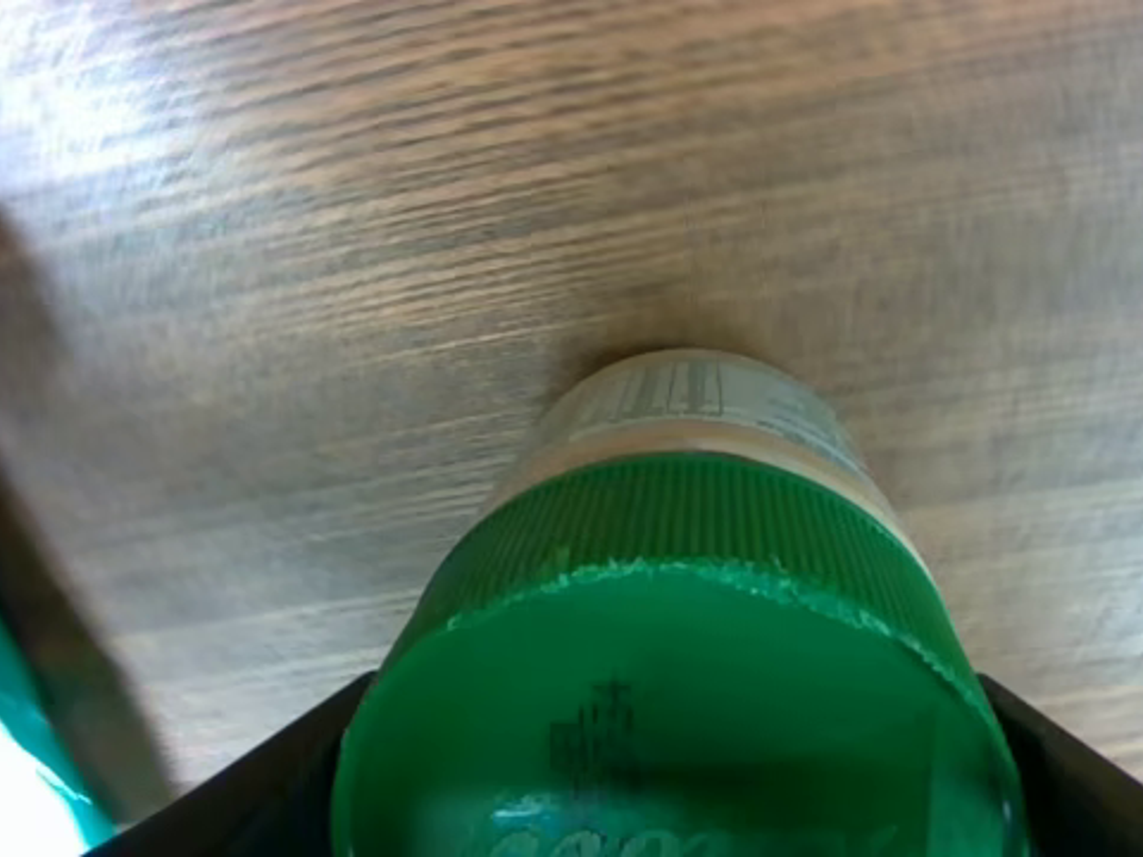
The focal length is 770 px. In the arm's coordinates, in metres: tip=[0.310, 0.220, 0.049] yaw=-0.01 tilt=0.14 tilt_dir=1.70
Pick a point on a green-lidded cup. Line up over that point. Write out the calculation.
Green-lidded cup: pixel (675, 689)
Spot straight below the gripper: (673, 710)
Offset right in the picture: about 0.000 m
Offset up in the picture: about 0.019 m
Picture right, in the arm's axes = (cos(yaw), sin(yaw)) = (cos(-0.01), sin(-0.01)) = (1.000, -0.010)
Picture up, in the arm's axes = (-sin(yaw), cos(yaw)) = (0.010, 1.000)
Move = offset right * picture right + offset up * picture up = 0.000 * (1.000, -0.010) + 0.019 * (0.010, 1.000) = (0.000, 0.019) m
Goal = tip + move = (0.310, 0.220) + (0.000, 0.019) = (0.310, 0.239) m
Distance to move = sqrt(0.000^2 + 0.019^2) = 0.019 m
Lined up before moving (within 0.02 m)? 0.019 < 0.02, so yes
